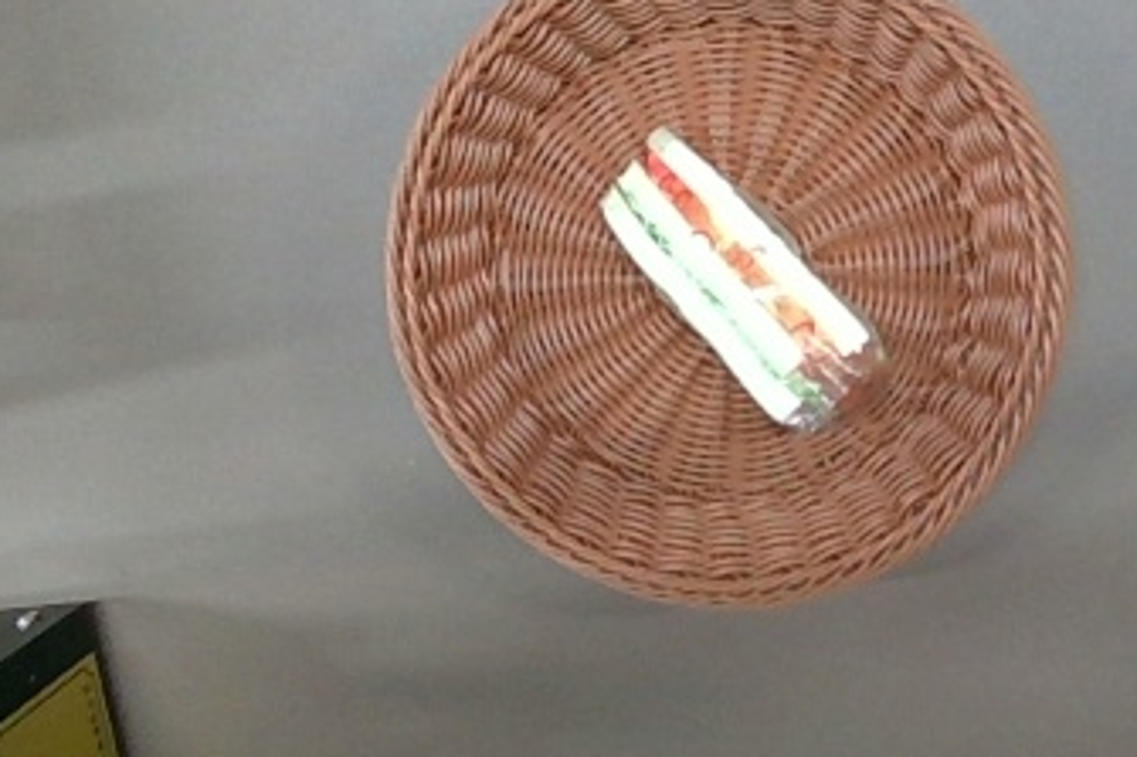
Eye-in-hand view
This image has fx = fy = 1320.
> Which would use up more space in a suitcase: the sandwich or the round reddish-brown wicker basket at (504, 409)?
the round reddish-brown wicker basket
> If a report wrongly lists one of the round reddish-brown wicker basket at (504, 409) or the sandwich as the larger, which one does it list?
the sandwich
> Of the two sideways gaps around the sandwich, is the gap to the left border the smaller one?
no
